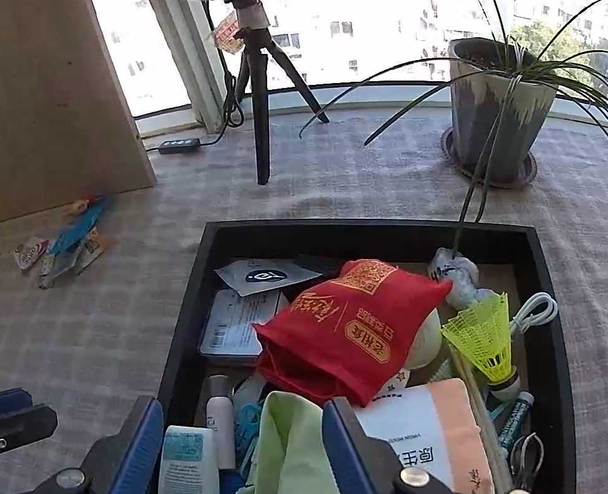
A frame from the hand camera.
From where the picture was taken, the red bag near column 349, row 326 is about 9 in away.
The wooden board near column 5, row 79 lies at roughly 15 in from the camera.
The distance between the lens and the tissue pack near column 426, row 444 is 7 in.
